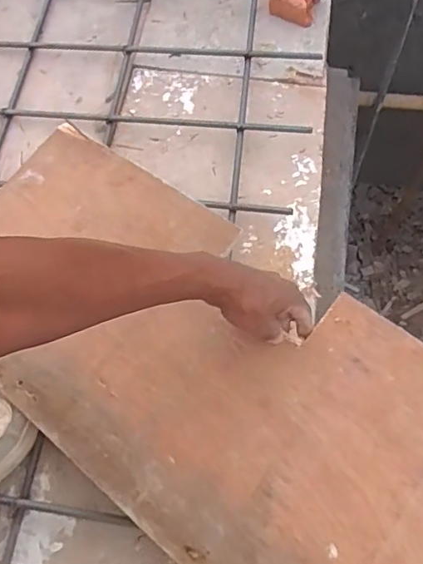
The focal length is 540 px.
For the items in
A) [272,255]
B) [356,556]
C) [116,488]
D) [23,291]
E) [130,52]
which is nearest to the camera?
[23,291]

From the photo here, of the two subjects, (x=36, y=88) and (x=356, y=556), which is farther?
(x=36, y=88)

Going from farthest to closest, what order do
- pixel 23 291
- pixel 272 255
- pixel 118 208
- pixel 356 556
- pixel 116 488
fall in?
1. pixel 272 255
2. pixel 118 208
3. pixel 116 488
4. pixel 356 556
5. pixel 23 291

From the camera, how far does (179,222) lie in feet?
2.152

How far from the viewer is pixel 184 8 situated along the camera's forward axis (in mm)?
909

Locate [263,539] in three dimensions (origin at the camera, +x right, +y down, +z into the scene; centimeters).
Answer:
(4.9, 24.2, 53.7)

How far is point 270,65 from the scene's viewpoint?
2.848 ft

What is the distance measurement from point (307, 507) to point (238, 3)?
0.794 m

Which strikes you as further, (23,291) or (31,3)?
(31,3)

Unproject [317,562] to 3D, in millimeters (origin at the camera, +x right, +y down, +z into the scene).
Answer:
(98, 256, 524)

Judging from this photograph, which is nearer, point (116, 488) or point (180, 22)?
point (116, 488)

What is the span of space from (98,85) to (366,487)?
70.3cm

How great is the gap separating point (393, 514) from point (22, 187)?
57.9cm

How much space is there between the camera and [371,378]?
1.847ft

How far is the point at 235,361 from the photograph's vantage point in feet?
1.944

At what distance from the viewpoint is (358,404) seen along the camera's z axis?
21.84 inches

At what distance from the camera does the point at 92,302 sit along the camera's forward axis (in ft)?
1.220

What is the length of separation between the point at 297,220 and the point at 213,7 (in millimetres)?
438

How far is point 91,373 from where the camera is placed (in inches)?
24.27

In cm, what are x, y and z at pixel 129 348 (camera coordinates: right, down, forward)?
(-9.3, 7.4, 61.7)

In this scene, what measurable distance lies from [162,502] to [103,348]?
6.80 inches

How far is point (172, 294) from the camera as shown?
1.456 feet

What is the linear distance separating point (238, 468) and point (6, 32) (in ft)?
2.686
